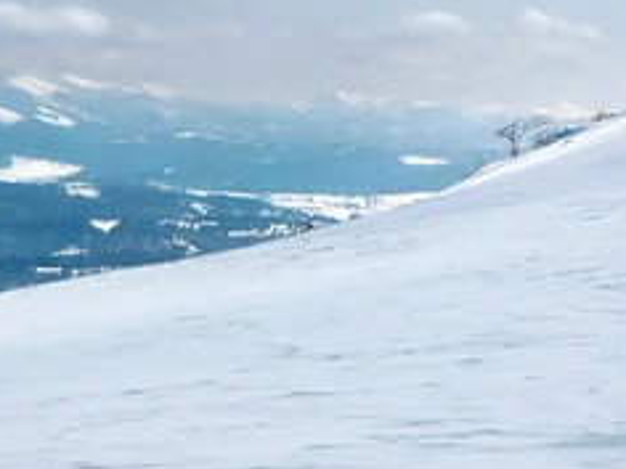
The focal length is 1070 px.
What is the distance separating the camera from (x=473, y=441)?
10.4 meters

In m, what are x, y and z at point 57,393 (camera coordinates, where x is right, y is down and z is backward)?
(-3.78, 2.34, -15.67)

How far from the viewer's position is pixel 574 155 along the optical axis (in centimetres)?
4587

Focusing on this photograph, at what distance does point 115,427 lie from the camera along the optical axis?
41.7 ft

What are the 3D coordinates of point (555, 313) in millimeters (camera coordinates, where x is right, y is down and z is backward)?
(3553, 1147, -16716)

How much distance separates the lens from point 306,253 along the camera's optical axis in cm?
3256

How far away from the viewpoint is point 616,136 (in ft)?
161

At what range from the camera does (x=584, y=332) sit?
49.5 feet

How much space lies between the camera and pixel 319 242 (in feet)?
115

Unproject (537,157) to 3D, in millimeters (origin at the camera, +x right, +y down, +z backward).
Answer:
(11111, -3965, -55557)

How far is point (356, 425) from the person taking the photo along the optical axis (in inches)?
458

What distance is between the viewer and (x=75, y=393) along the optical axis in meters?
15.5
